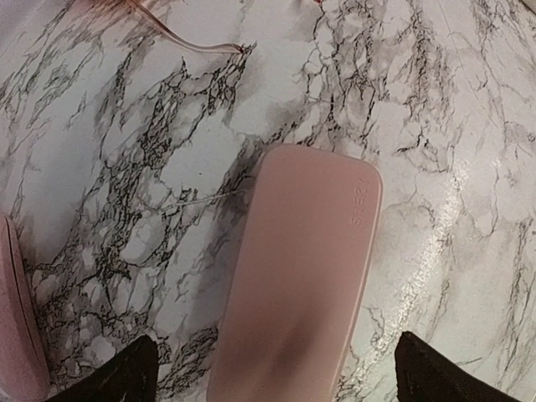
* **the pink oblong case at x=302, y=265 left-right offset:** 0.014m right
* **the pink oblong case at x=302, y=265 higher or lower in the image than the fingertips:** higher
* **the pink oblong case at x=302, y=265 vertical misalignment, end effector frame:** 0.002m up
